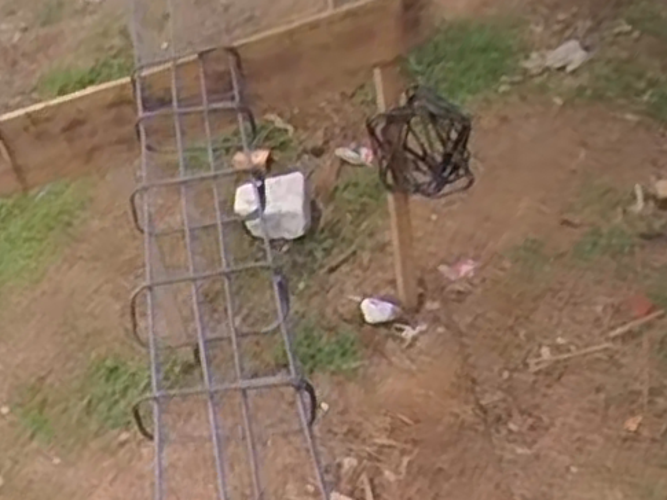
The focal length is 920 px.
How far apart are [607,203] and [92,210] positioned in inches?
57.97

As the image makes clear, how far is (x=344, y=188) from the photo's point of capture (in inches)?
104.23

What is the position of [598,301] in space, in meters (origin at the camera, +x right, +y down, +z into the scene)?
(0.620, 0.120, 2.136)

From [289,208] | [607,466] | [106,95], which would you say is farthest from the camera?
[289,208]

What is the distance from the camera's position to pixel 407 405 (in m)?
2.00

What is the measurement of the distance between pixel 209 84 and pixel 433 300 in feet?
2.83

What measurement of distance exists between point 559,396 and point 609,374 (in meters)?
0.12

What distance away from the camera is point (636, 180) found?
2.35 m

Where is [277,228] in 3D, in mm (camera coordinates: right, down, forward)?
(-152, -57, 2472)

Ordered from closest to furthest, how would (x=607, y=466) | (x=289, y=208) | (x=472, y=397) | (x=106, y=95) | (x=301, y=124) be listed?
(x=106, y=95), (x=607, y=466), (x=472, y=397), (x=289, y=208), (x=301, y=124)

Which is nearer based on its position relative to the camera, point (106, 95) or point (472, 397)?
point (106, 95)

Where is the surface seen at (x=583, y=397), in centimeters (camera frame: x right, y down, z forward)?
(52.9, 31.3, 193.4)

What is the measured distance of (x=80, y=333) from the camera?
7.501 ft

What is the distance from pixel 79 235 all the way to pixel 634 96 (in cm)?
163.9

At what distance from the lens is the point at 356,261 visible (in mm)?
2467

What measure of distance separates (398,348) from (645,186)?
2.576 feet

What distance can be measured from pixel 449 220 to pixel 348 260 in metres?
0.29

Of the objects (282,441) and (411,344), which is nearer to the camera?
(282,441)

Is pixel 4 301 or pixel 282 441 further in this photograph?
pixel 4 301

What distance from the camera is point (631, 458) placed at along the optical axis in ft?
5.91

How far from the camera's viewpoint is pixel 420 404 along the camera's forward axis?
2.00 metres

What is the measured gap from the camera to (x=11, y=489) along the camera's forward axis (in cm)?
196.4

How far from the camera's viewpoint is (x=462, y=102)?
9.386 feet
